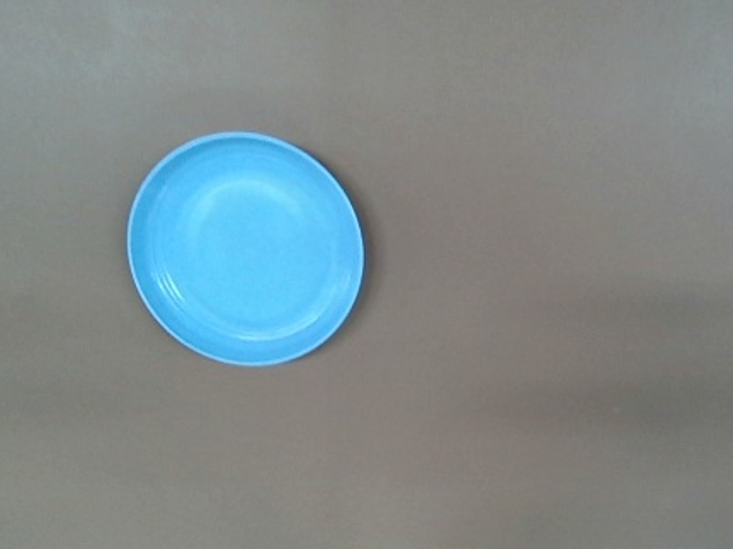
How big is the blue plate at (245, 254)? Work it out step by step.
Real span ≈ 19.8 cm
Edges: (128, 249), (363, 249)
Span in the image = 363 − 128 = 235 px
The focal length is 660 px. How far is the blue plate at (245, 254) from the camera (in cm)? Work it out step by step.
Distance = focal length × real span / span in the image = 660 × 19.8 / 235 = 55.6 cm
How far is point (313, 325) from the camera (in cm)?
58.5
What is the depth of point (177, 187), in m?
0.552
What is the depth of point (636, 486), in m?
0.657
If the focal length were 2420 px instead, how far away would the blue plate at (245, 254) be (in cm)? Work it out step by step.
Distance = focal length × real span / span in the image = 2420 × 19.8 / 235 = 203.9 cm
